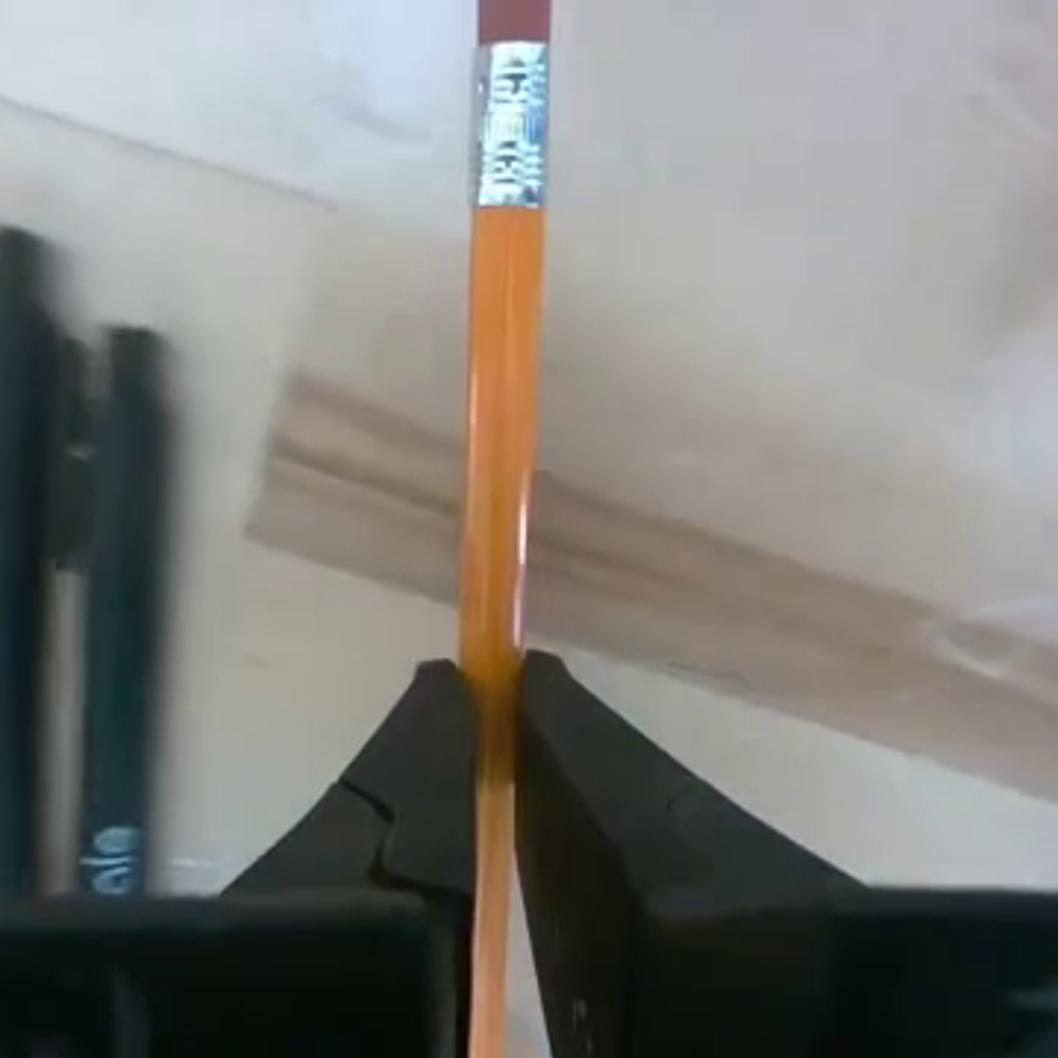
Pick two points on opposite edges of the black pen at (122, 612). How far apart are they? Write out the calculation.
Real size ≈ 1.0 cm
Edges: (83, 610), (160, 614)
Size in the image = √((160 - 83)² + (614 - 610)²) = 77 px
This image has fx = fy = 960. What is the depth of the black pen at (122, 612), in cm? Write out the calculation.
Depth = focal length · real size / size in the image = 960 · 1.0 / 77 = 12.5 cm
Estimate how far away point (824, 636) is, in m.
0.123
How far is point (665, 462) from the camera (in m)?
0.120
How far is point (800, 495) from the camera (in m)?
0.120
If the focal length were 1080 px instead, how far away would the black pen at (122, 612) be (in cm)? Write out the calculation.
Depth = focal length · real size / size in the image = 1080 · 1.0 / 77 = 14.0 cm
